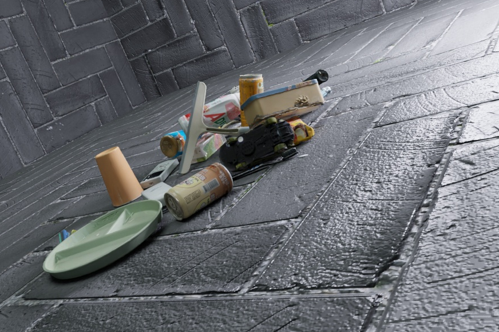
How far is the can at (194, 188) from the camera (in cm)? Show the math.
Edges: (168, 210), (229, 172)
True size ~ 12.7 cm
Apparent size = sqrt((229 - 168)**2 + (210 - 172)**2) = 72 px
Focal length ~ 530 px
Distance from the camera = focal length * true size / apparent size = 530 * 12.7 / 72 = 93.5 cm
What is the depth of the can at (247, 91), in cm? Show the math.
Edges: (245, 74), (247, 125)
True size ~ 12.5 cm
Apparent size = sqrt((247 - 245)**2 + (125 - 74)**2) = 51 px
Distance from the camera = focal length * true size / apparent size = 530 * 12.5 / 51 = 129.9 cm
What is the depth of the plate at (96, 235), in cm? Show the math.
Edges: (47, 272), (162, 206)
True size ~ 23.5 cm
Apparent size = sqrt((162 - 47)**2 + (272 - 206)**2) = 133 px
Distance from the camera = focal length * true size / apparent size = 530 * 23.5 / 133 = 93.6 cm
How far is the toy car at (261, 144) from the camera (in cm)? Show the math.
Edges: (221, 163), (291, 127)
True size ~ 15.5 cm
Apparent size = sqrt((291 - 221)**2 + (163 - 127)**2) = 79 px
Distance from the camera = focal length * true size / apparent size = 530 * 15.5 / 79 = 104.0 cm
